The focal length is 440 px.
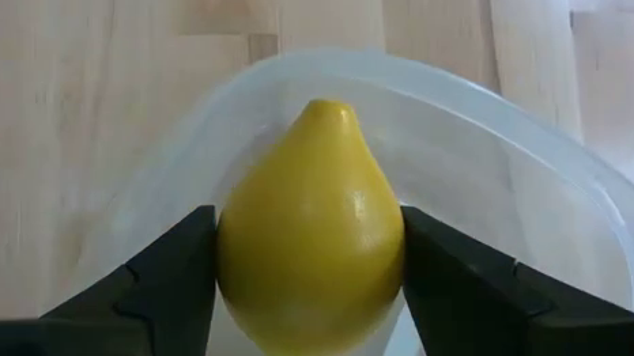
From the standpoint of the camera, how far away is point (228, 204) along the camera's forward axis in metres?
0.096

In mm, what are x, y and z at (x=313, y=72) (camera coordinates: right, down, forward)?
(-2, -41, 172)

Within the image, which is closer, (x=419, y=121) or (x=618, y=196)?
(x=419, y=121)

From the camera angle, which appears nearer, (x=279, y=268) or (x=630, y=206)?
(x=279, y=268)

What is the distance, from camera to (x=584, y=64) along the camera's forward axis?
202mm

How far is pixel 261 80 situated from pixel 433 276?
10.4 cm

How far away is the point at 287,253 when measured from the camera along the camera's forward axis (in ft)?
0.281

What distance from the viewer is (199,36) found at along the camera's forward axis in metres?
0.161

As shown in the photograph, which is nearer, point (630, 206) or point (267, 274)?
point (267, 274)

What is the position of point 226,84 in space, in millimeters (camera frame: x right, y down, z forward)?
(-34, -35, 163)

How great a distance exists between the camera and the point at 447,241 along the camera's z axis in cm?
9.0

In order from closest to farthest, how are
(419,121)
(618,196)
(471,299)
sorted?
(471,299), (419,121), (618,196)

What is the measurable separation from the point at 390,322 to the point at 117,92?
0.436 ft

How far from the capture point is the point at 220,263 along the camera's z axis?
9.4 cm

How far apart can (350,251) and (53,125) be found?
0.120 meters

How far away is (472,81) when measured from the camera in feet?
0.618

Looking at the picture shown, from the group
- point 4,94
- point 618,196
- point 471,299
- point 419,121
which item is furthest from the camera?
point 618,196

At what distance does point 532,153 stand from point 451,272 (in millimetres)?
130

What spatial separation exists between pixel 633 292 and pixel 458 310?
16.4 centimetres

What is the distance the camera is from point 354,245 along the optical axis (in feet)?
0.285

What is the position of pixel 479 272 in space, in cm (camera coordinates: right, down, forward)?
(2.7, 1.6, 7.7)

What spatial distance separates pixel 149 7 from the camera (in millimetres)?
157

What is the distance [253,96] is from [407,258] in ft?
0.301
